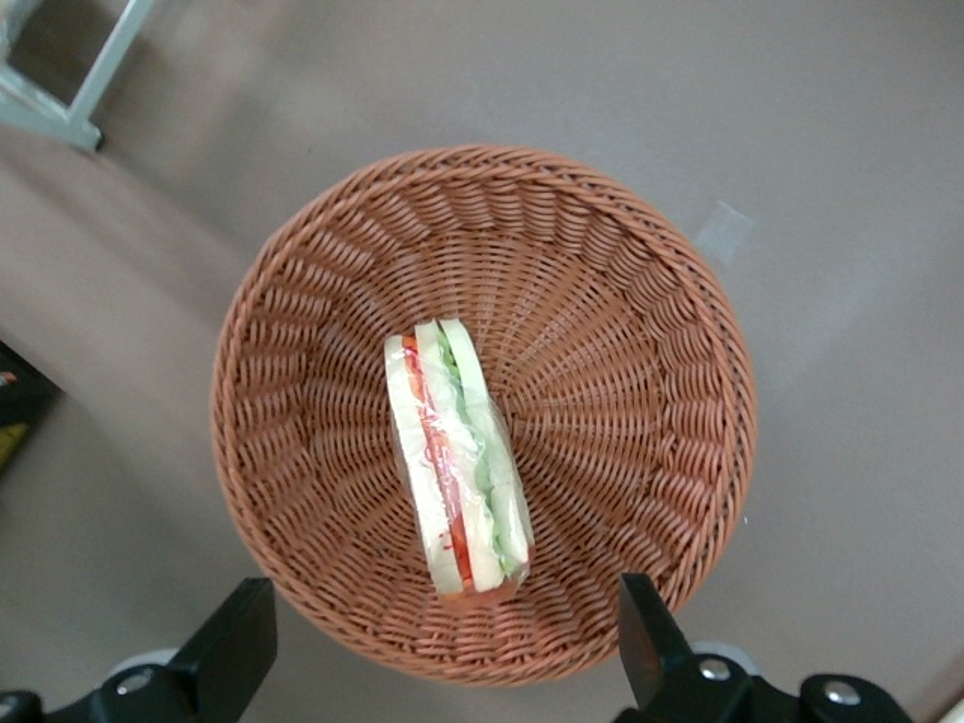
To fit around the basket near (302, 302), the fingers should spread 29.0 centimetres.
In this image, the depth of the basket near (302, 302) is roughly 33.5 centimetres.
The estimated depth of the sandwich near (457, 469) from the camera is 27.2 centimetres.
